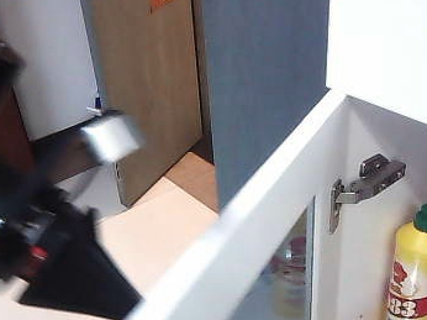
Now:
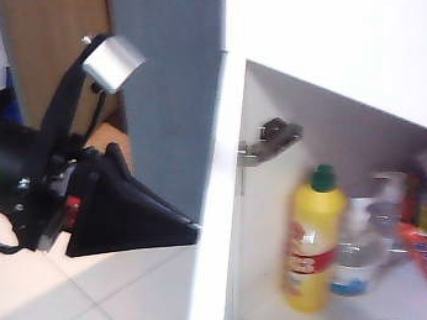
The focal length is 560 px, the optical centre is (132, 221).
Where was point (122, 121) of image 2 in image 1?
[208, 151]
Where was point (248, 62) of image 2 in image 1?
[349, 98]
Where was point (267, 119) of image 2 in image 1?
[367, 155]
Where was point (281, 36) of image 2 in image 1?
[389, 74]
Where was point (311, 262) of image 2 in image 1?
[412, 306]
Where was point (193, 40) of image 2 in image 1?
[285, 71]
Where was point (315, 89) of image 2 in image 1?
[421, 125]
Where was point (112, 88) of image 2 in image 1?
moved
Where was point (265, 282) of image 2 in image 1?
out of view
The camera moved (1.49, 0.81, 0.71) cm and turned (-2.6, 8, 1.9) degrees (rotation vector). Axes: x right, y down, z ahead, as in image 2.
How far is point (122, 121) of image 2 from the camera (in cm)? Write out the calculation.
Same point in image 1: (208, 151)
Lens distortion: small
Corrected for the turn = (208, 151) rotated by (2.6, -8, -1.9) degrees = (127, 125)
Disparity in x = 127 - 122 = 5 px, too small to triangulate
Estimated depth ≈ 223.9 cm
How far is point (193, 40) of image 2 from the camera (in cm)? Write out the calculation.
Same point in image 1: (285, 71)
Lens distortion: small
Corrected for the turn = (285, 71) rotated by (2.6, -8, -1.9) degrees = (200, 44)
Disparity in x = 200 - 193 = 7 px, too small to triangulate
Estimated depth ≈ 118.3 cm
